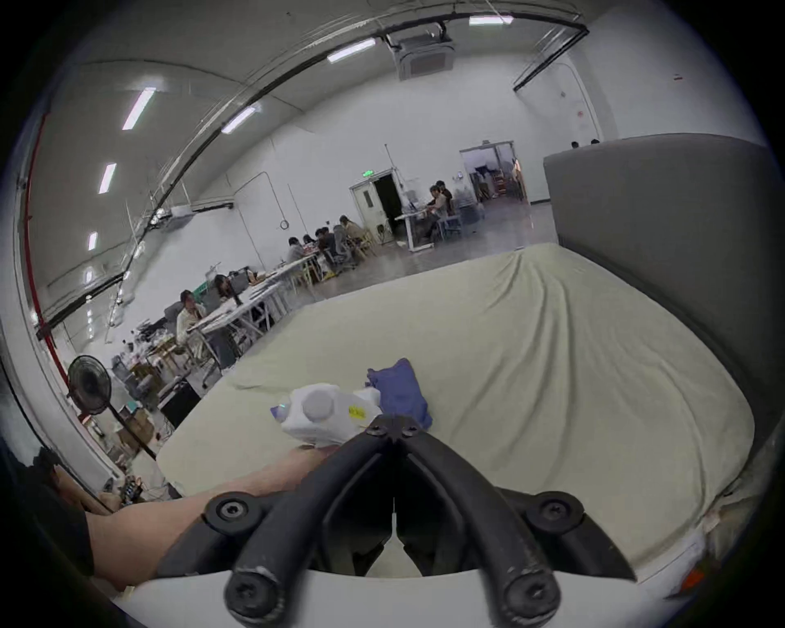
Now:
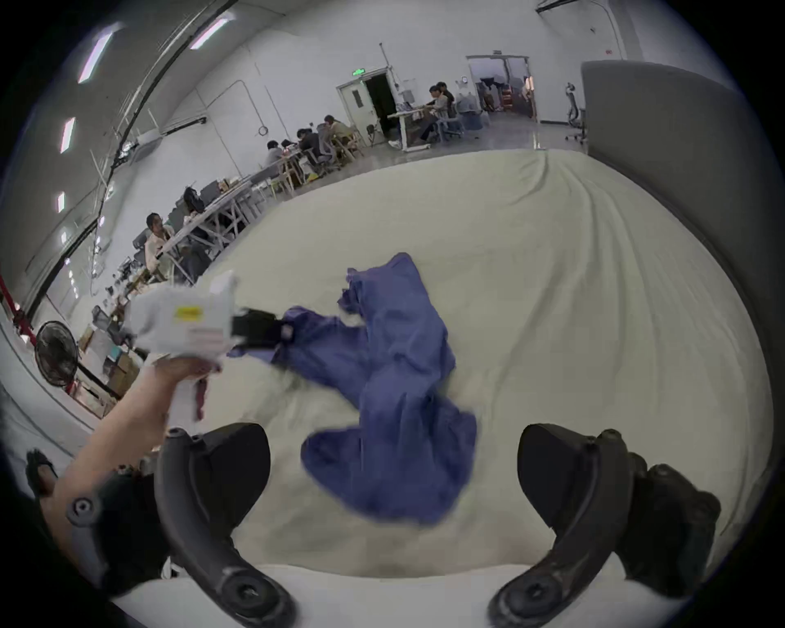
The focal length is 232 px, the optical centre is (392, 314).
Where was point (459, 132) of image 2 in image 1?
[458, 228]
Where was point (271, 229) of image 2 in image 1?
[302, 330]
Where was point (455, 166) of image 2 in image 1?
[446, 279]
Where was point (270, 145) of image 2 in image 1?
[291, 241]
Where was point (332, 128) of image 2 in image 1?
[347, 229]
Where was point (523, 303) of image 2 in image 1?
[476, 385]
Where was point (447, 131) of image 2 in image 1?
[448, 229]
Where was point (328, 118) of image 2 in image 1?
[342, 218]
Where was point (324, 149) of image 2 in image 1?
[340, 249]
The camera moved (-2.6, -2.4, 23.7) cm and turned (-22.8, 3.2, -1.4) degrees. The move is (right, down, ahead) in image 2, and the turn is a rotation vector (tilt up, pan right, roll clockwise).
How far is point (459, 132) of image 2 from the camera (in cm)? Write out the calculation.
Same point in image 1: (458, 228)
Lens distortion: too large to triangulate
Depth ≈ 339.5 cm
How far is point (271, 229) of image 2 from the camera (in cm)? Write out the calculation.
Same point in image 1: (302, 330)
Lens distortion: too large to triangulate
Depth ≈ 91.4 cm
